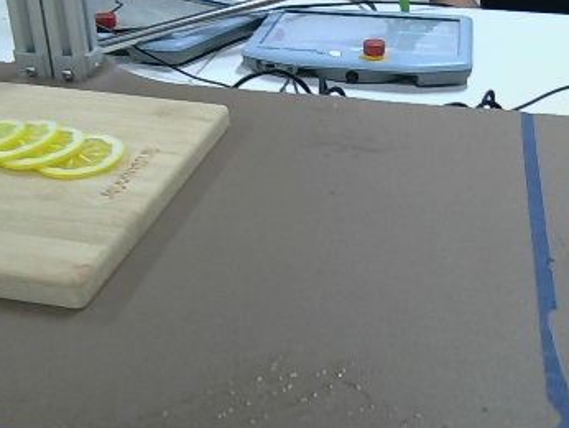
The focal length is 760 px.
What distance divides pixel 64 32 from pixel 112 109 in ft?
0.35

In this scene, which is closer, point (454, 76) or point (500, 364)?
point (500, 364)

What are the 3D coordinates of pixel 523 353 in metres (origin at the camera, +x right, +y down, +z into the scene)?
(0.117, 0.068, 0.366)

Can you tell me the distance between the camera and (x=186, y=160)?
0.52 meters

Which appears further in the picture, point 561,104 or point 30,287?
point 561,104

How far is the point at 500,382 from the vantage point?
1.143 ft

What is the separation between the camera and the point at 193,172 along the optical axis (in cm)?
53.0

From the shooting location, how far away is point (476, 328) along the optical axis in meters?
0.38

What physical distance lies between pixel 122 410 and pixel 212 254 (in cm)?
12.3

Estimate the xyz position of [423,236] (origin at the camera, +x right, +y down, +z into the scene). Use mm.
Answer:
(85, 14, 458)

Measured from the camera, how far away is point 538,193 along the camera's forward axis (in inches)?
19.75

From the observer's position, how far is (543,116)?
608mm

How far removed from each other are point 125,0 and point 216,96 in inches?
22.94

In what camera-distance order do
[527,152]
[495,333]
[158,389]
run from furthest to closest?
[527,152] > [495,333] > [158,389]

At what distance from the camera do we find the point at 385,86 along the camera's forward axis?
36.86 inches

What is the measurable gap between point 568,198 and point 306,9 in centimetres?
71.6

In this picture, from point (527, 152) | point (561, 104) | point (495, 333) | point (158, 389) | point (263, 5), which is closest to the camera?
point (158, 389)

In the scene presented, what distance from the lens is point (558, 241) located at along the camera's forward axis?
0.45m

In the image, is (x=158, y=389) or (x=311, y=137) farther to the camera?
(x=311, y=137)

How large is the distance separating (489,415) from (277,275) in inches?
5.69

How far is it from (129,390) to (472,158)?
0.31m

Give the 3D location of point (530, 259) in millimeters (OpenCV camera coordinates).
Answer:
(144, 27, 435)

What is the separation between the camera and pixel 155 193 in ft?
1.56
